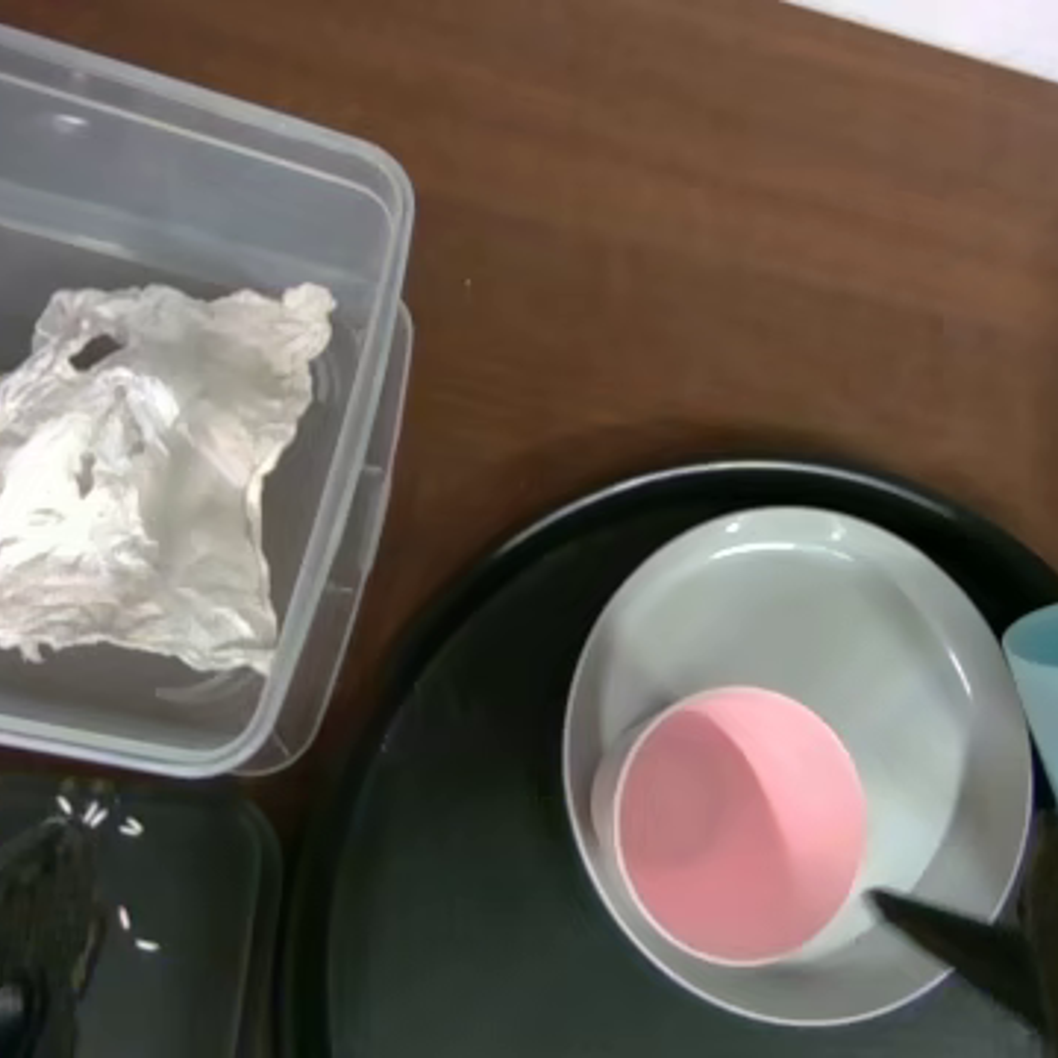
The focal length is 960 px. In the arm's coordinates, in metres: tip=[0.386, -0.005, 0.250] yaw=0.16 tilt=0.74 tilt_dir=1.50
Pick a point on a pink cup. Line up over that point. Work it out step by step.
Pink cup: at (727, 783)
Spot straight below the gripper: (419, 805)
Offset right in the picture ≈ 0.091 m
Offset up in the picture ≈ 0.009 m
Picture right, in the arm's axes = (cos(yaw), sin(yaw)) = (cos(0.16), sin(0.16)) = (0.987, 0.159)
Picture up, in the arm's axes = (-sin(yaw), cos(yaw)) = (-0.159, 0.987)
Move = offset right × picture right + offset up × picture up = 0.091 × (0.987, 0.159) + 0.009 × (-0.159, 0.987) = (0.088, 0.023) m
New position = tip + move = (0.386, -0.005) + (0.088, 0.023) = (0.474, 0.018) m
Length of the move = √(0.088² + 0.023²) = 0.091 m
Lined up before moving (within 0.02 m)? 0.091 ≥ 0.02, so no
